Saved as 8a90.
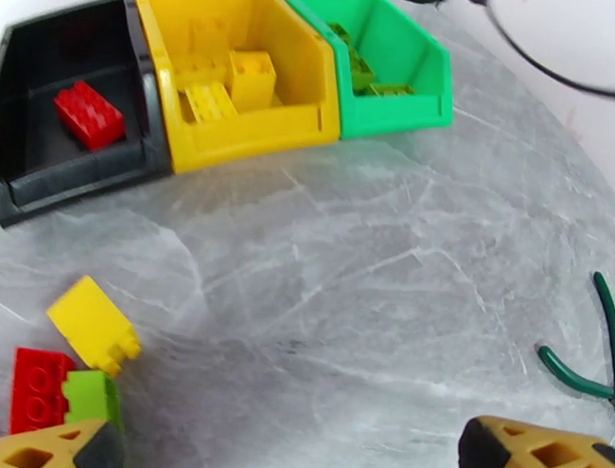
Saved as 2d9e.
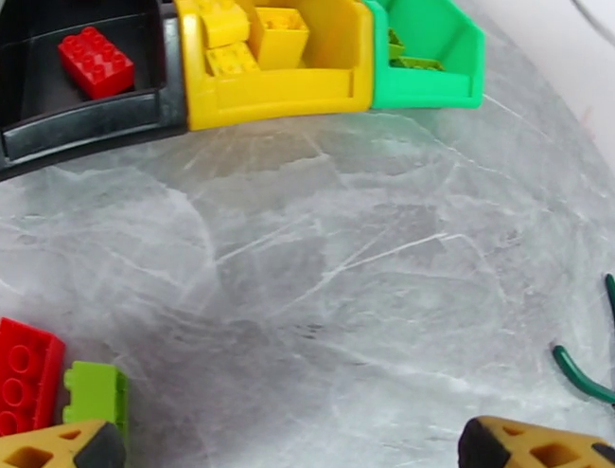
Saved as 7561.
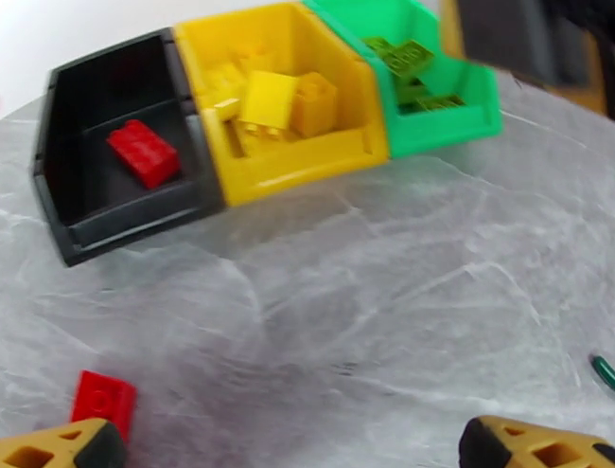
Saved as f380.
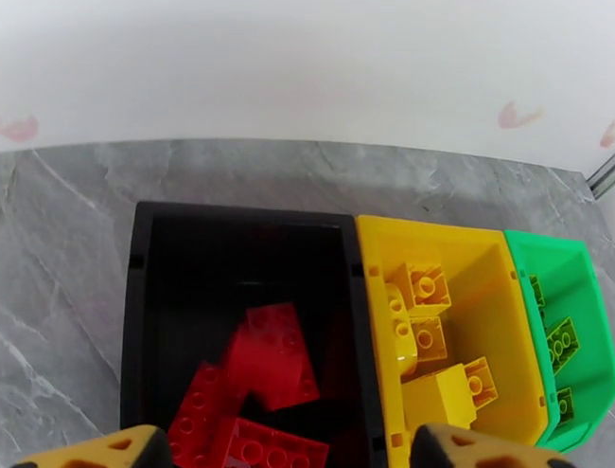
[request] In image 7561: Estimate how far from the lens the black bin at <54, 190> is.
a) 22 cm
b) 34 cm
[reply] a) 22 cm
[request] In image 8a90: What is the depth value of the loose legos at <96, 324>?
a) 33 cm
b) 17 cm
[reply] b) 17 cm
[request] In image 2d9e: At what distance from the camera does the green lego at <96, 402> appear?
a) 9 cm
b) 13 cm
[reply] b) 13 cm
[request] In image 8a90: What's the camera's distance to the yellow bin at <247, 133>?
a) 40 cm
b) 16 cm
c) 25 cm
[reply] c) 25 cm
